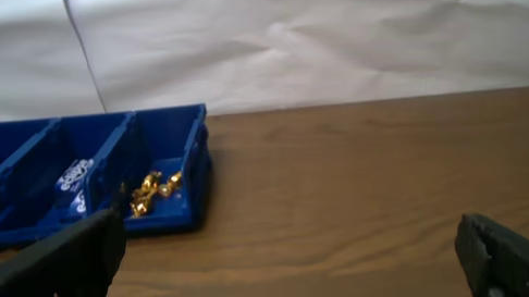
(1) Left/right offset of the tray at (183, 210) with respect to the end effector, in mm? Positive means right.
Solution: -115
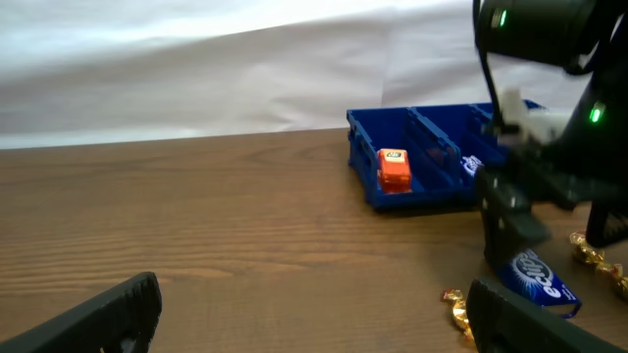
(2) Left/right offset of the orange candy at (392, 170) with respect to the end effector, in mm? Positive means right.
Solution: 90
